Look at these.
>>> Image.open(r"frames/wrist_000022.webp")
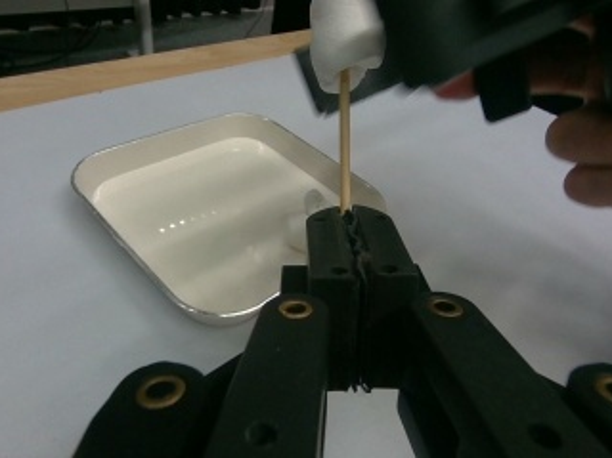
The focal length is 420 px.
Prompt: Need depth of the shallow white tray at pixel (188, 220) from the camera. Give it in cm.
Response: 25.2

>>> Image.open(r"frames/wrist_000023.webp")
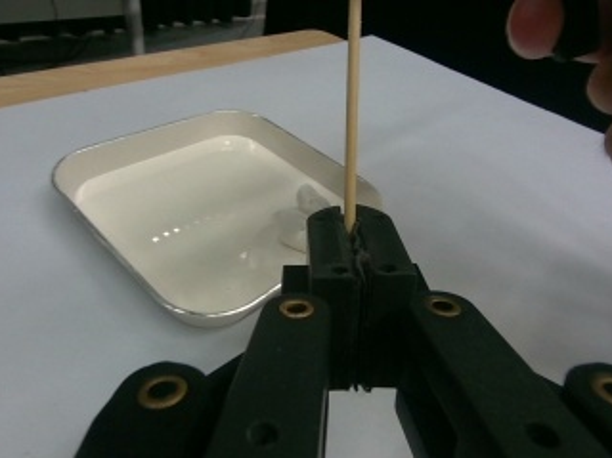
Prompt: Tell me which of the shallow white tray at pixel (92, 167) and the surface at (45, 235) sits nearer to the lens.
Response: surface at (45, 235)

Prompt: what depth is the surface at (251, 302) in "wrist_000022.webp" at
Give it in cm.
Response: 21.6

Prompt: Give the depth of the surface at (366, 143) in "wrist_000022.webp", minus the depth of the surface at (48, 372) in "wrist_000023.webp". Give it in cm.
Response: 19.0

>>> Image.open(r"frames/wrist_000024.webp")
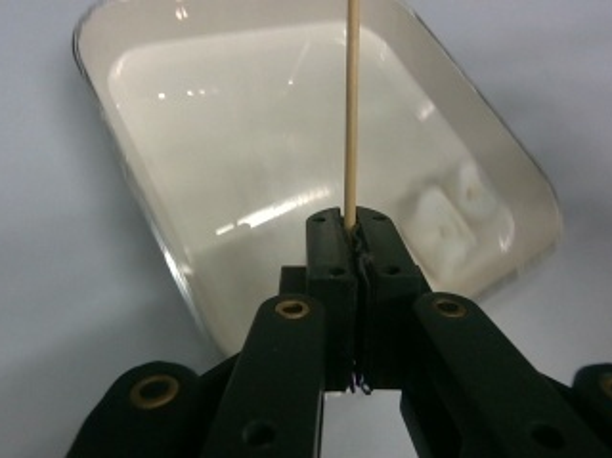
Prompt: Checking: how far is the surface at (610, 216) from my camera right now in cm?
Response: 20.1

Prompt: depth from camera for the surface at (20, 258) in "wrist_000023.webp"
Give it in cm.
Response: 20.4

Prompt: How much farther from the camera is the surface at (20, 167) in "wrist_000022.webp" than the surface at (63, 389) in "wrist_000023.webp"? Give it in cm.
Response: 10.3

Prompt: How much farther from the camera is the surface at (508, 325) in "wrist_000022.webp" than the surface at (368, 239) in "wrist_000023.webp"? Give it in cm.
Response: 14.6

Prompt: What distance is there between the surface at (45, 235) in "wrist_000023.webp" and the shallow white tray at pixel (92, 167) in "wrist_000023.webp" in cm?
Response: 5.4

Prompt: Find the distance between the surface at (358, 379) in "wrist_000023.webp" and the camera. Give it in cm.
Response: 8.3

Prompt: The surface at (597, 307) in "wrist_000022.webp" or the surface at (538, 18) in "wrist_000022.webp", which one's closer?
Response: surface at (538, 18) in "wrist_000022.webp"

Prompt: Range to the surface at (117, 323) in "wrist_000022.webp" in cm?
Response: 19.6

